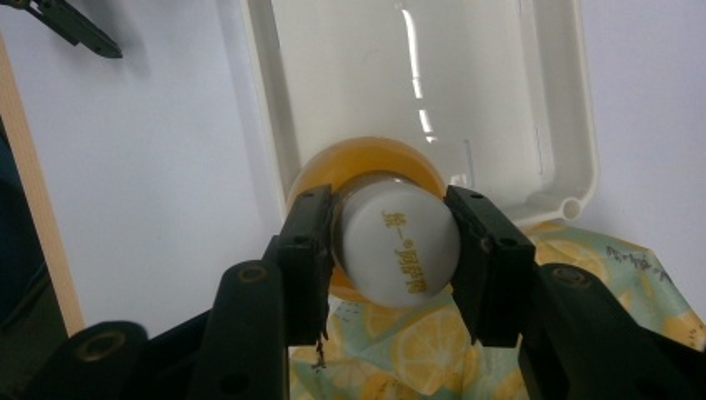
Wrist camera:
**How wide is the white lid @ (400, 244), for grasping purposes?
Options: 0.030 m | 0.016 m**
0.030 m

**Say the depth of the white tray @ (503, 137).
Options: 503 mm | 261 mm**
261 mm

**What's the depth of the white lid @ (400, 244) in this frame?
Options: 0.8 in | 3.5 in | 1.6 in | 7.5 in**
3.5 in

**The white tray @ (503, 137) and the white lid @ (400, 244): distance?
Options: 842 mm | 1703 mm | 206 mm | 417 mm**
206 mm

